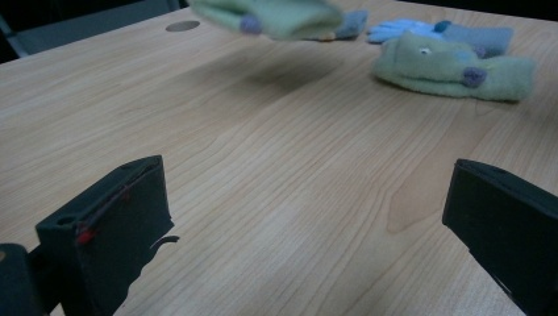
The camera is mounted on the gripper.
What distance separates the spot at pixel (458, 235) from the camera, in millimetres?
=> 85
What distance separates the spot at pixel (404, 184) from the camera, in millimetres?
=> 163
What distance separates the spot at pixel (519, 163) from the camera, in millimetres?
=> 169
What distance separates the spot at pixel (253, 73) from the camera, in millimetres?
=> 283
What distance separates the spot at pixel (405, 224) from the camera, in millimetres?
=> 144
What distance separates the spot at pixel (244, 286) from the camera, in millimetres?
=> 126
